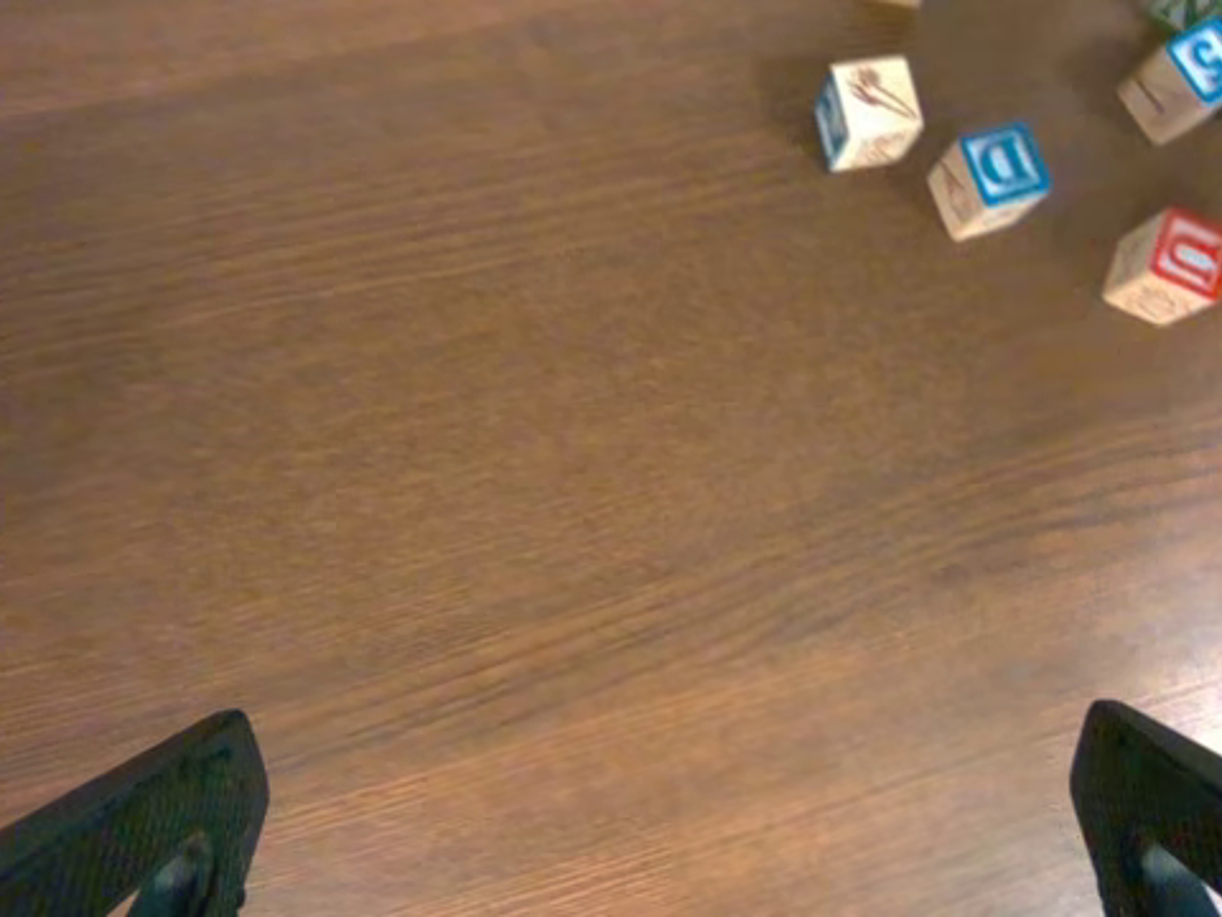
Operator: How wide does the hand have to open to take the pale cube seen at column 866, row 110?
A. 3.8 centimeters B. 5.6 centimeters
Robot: A
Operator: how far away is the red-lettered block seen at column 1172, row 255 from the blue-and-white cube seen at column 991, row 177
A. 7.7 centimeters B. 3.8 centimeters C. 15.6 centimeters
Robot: A
